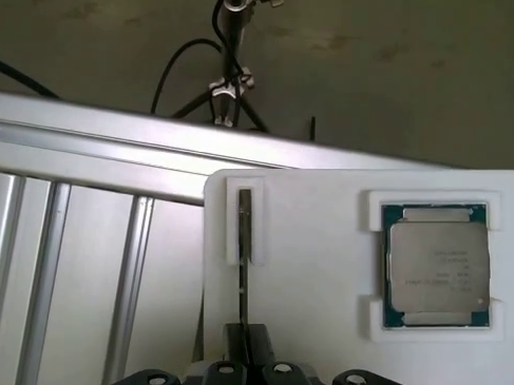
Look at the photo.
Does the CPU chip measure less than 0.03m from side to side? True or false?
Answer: False.
